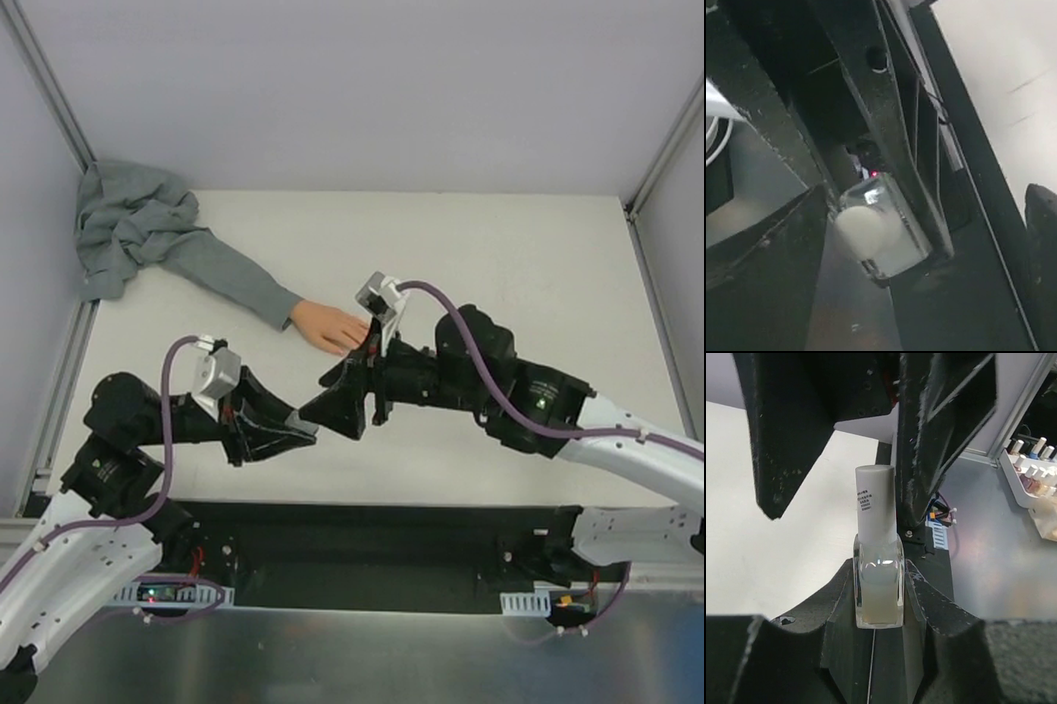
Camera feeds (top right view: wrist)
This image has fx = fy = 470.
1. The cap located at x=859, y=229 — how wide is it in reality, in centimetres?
It measures about 1.5 cm.
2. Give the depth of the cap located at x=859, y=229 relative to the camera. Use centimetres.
Its depth is about 14.7 cm.
